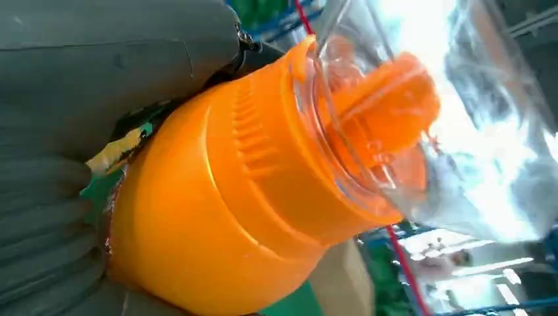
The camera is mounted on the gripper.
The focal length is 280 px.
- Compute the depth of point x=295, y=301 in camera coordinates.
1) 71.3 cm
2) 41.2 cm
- 1)
